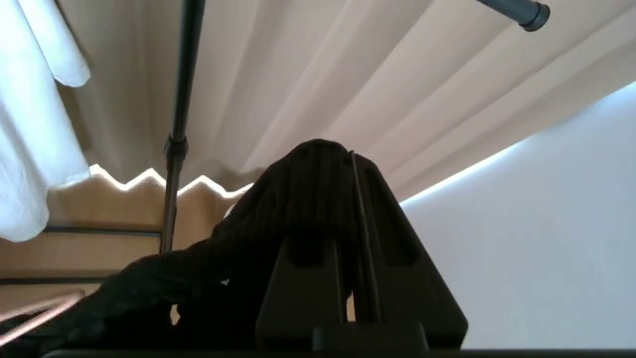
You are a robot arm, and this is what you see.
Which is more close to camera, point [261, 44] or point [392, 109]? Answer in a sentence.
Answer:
Of point [261, 44] and point [392, 109], the camera is closer to point [261, 44].
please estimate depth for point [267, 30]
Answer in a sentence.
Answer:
Point [267, 30] has a depth from the camera of 59.5 cm.
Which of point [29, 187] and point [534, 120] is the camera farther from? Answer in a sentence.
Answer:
Of the two, point [29, 187] and point [534, 120], the farther is point [534, 120].
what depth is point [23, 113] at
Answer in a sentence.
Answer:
From where the picture was taken, point [23, 113] is about 52.9 cm away.
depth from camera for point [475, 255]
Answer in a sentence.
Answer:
Judging by eye, point [475, 255] is 110.8 cm from the camera.
